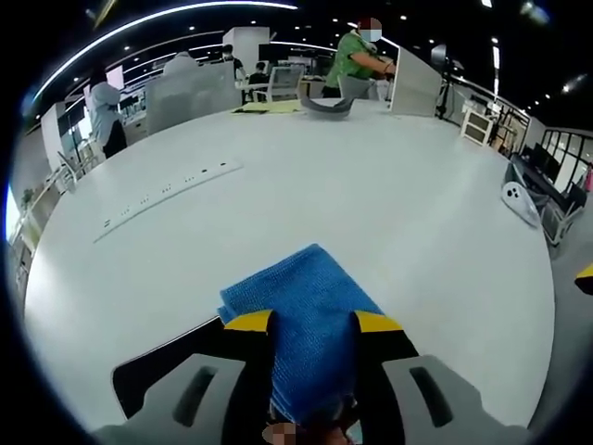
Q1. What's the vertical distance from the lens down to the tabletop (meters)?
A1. The camera is at 0.144 m.

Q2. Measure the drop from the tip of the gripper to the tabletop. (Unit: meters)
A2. I'd estimate 0.021 m.

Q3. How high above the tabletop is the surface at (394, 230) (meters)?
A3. Its height is 0.000 m.

